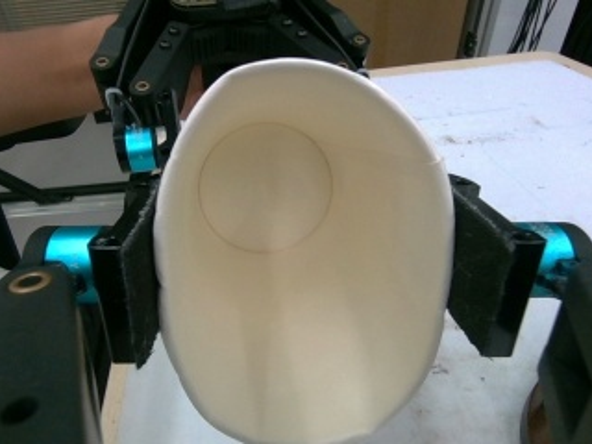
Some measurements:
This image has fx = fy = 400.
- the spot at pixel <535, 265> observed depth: 3 inches
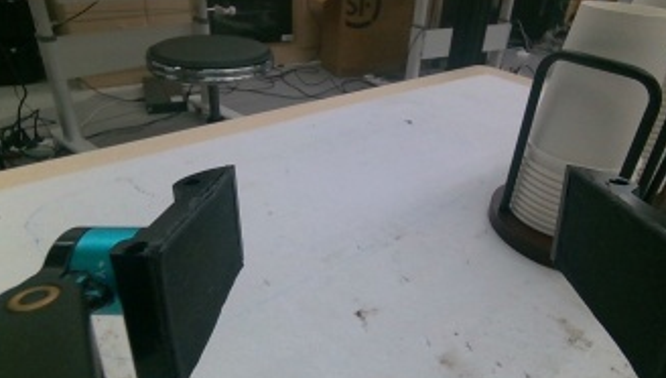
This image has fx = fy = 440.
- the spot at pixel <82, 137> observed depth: 65 inches
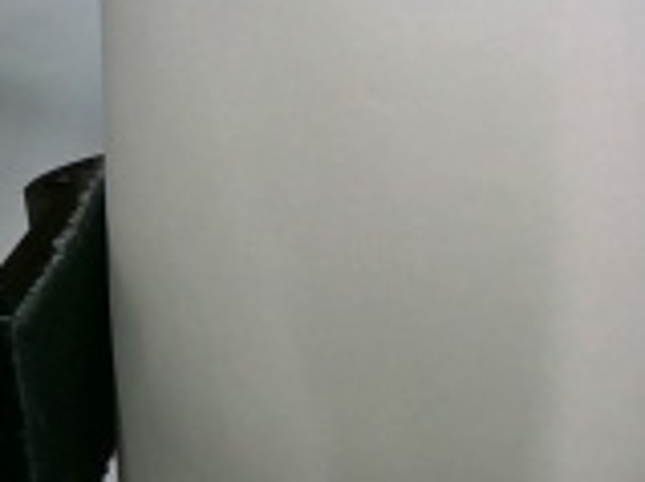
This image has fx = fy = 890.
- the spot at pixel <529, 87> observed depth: 3 inches
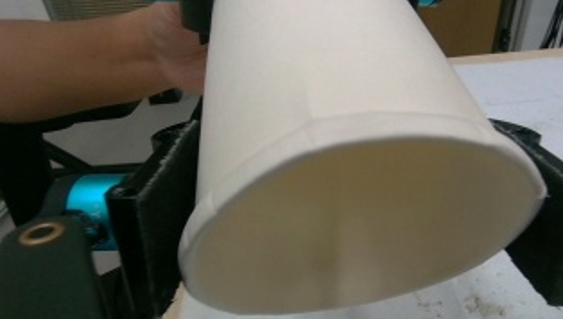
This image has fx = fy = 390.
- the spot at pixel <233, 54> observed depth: 3 inches
